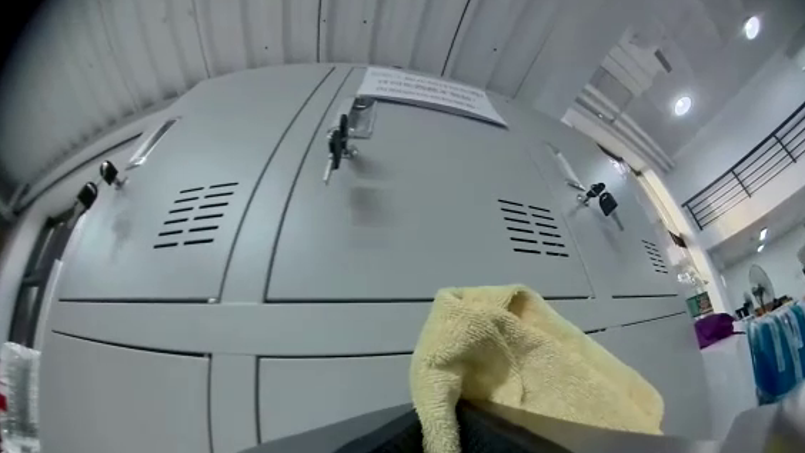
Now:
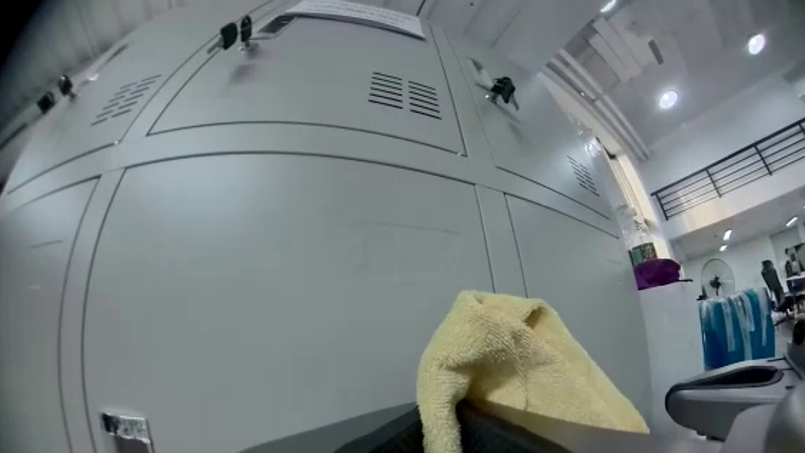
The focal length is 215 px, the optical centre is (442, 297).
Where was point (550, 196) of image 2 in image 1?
[644, 305]
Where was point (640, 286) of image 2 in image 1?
[701, 345]
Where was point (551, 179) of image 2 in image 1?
[641, 283]
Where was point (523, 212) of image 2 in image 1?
[632, 338]
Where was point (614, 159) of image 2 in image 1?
[640, 175]
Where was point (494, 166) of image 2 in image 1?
[610, 297]
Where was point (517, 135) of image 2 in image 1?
[612, 242]
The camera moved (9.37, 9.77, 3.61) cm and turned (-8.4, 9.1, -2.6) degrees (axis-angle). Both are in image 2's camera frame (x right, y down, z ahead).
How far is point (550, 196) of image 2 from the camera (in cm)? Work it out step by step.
Match in image 1: (644, 305)
Lens distortion: too large to triangulate
Depth ≈ 20.9 cm
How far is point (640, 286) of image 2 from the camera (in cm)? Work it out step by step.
Match in image 1: (701, 345)
Lens distortion: too large to triangulate
Depth ≈ 34.2 cm
